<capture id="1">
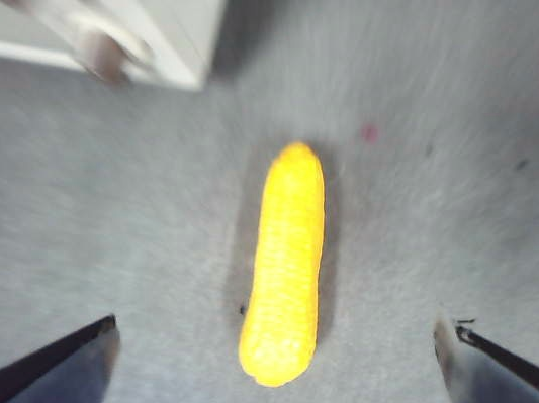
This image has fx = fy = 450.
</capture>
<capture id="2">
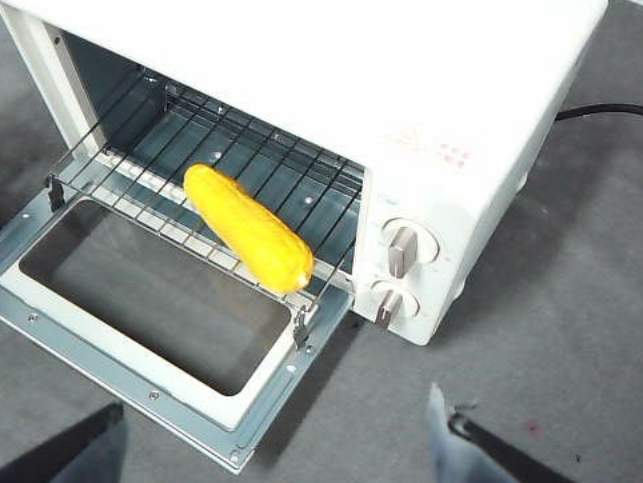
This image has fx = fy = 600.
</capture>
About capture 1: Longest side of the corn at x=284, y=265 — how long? Around 5.4 inches, longest side.
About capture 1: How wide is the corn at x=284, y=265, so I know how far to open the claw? roughly 1.5 inches
